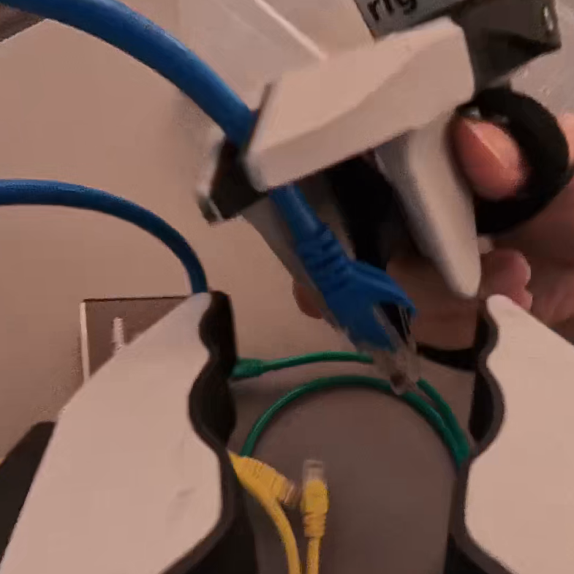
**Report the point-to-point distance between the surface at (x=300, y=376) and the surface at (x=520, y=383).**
27 cm.

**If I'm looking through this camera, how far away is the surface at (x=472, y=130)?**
13 cm.

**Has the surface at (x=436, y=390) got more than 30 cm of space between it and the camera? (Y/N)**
Y.

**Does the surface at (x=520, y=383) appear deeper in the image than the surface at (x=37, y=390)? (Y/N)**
N.

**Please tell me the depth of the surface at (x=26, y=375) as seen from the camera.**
32 cm.

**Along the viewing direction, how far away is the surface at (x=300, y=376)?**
35 cm.

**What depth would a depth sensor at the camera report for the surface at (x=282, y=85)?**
11 cm.

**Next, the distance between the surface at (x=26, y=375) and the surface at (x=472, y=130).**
27 cm.

